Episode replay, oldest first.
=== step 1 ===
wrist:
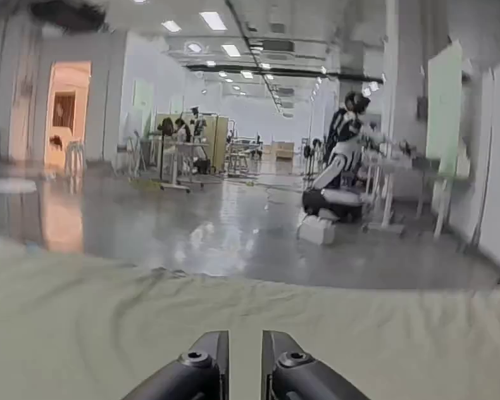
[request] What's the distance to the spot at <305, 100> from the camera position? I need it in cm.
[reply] 693 cm.
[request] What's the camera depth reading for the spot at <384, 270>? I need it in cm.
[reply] 258 cm.
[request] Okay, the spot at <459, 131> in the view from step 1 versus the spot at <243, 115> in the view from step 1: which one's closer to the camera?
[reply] The spot at <459, 131> in the view from step 1.
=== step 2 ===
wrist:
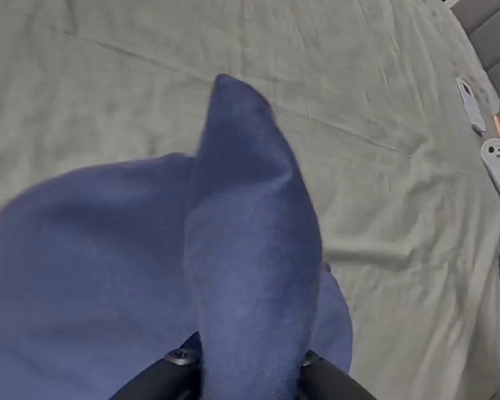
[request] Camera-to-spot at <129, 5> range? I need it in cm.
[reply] 30 cm.
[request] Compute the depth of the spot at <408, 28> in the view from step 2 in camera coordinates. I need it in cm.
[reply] 69 cm.
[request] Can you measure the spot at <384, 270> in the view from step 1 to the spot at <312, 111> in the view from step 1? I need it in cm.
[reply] 493 cm.
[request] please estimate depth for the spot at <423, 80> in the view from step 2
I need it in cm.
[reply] 60 cm.
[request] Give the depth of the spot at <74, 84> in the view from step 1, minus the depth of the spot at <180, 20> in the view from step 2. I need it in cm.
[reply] 626 cm.
